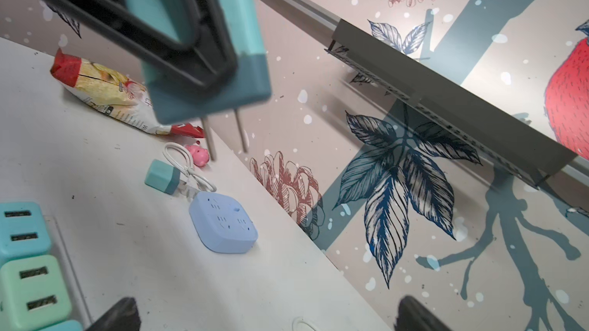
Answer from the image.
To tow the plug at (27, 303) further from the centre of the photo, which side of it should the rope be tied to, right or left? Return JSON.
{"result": "left"}
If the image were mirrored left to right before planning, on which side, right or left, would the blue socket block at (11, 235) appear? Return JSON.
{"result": "right"}
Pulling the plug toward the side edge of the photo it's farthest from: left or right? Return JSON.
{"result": "right"}
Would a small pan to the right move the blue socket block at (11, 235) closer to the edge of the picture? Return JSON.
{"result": "yes"}
